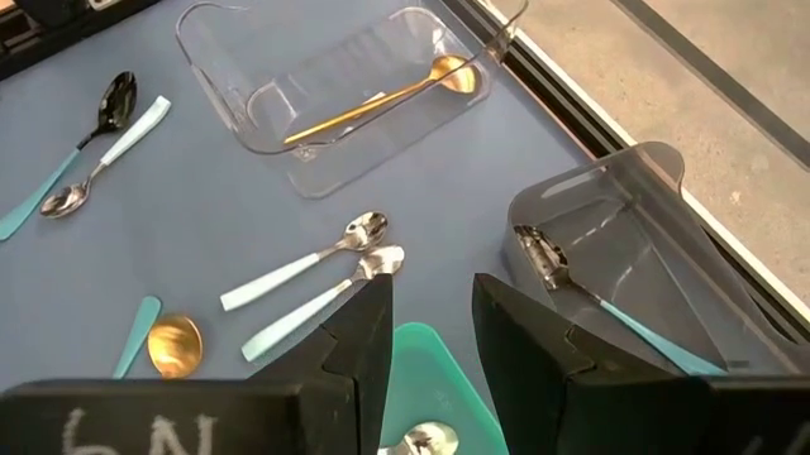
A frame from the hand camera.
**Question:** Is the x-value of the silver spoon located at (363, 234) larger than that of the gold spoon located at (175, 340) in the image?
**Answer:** yes

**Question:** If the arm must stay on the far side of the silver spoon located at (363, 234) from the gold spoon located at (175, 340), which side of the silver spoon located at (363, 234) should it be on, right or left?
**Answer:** right

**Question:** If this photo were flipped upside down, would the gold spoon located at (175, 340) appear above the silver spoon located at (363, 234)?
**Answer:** yes

